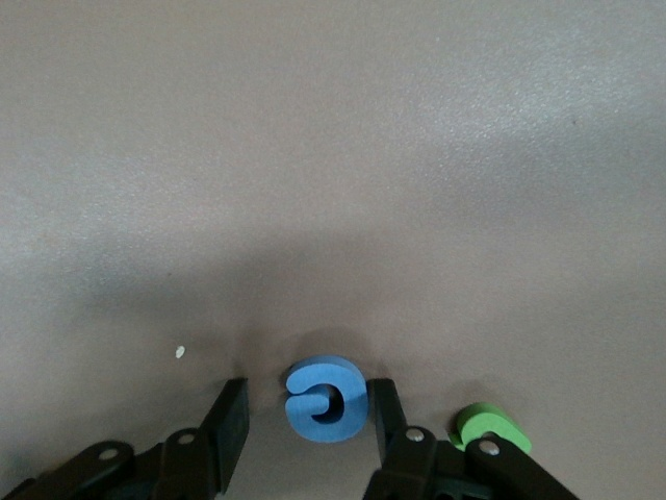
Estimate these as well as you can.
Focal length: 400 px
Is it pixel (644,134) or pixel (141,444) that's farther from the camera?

pixel (141,444)

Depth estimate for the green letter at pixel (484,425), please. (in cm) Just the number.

14.6

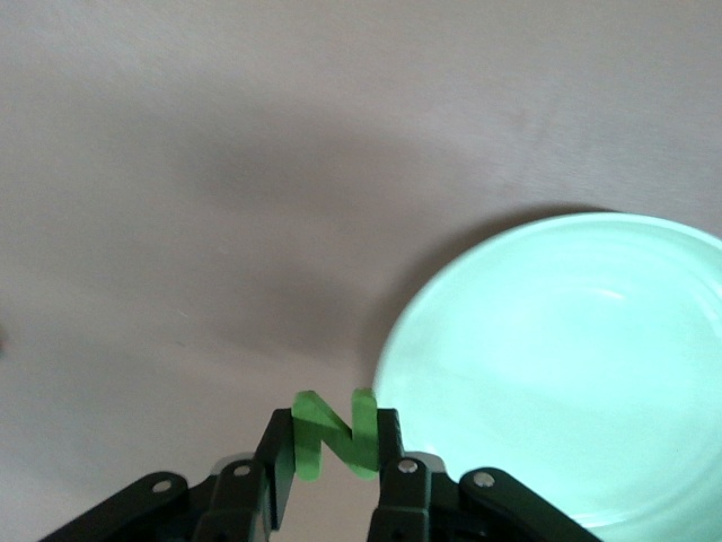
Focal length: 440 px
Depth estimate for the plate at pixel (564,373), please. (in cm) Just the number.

22.4

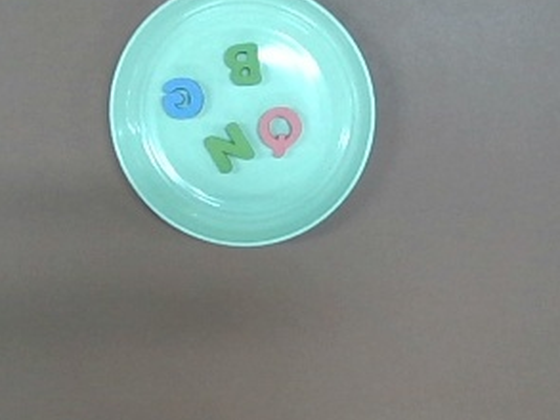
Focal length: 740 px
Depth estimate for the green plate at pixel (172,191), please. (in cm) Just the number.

58.1

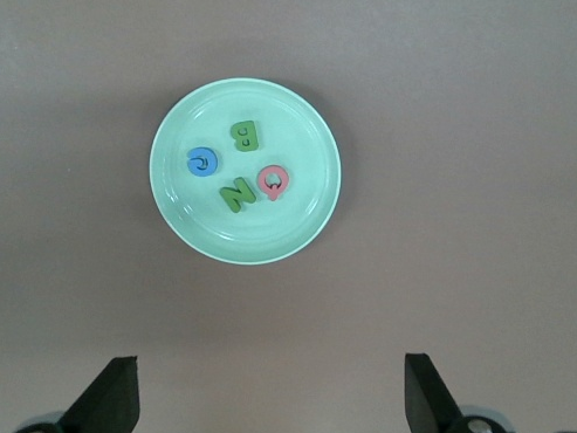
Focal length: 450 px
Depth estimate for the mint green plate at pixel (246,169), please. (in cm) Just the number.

48.8

